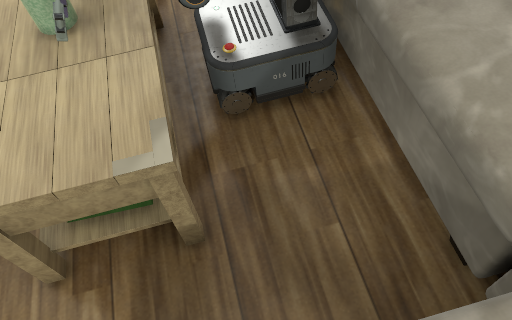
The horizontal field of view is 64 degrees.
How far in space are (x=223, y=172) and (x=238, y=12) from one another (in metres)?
0.585

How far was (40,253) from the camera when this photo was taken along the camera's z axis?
1124 millimetres

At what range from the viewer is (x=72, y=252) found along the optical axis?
1.283 m

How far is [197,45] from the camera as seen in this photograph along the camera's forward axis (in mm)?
1786

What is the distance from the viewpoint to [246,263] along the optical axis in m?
1.214

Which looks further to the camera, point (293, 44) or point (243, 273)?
point (293, 44)

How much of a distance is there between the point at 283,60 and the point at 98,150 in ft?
2.312

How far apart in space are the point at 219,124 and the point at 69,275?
0.702 m

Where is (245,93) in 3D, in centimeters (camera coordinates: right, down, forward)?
(-3.7, -23.6, 146.0)

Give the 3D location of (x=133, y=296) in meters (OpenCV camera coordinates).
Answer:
(-0.354, 0.394, 1.188)

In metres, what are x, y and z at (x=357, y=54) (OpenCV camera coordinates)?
(0.352, -0.366, 1.427)

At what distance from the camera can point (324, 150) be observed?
4.647ft

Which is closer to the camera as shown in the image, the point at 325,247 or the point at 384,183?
the point at 325,247

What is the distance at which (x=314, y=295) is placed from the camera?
1144 mm

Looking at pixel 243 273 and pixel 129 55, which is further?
pixel 243 273

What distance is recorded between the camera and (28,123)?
976 millimetres

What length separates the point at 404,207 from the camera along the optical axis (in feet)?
4.167

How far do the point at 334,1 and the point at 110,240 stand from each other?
1.144m

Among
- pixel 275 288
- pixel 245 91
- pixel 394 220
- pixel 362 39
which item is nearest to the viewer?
pixel 275 288

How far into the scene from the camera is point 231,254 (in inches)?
48.56

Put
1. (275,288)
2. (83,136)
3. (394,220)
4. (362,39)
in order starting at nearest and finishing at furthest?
(83,136) → (275,288) → (394,220) → (362,39)

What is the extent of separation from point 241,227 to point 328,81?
0.635 m

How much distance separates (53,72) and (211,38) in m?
0.546
